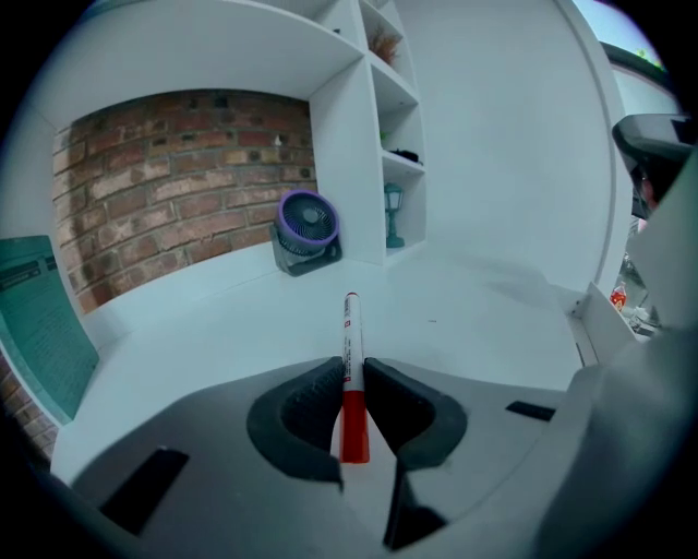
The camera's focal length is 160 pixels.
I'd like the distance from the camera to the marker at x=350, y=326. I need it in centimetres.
About 12.5 centimetres.
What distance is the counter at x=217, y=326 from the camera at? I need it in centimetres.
About 21.4 centimetres.
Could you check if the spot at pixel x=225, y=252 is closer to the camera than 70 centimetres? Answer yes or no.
Yes.
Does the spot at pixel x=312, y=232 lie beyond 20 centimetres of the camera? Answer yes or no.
Yes.
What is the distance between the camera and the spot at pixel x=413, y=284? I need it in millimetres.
About 295 millimetres.
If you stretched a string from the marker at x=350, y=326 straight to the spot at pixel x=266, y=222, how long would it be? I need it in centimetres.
About 46.3 centimetres.
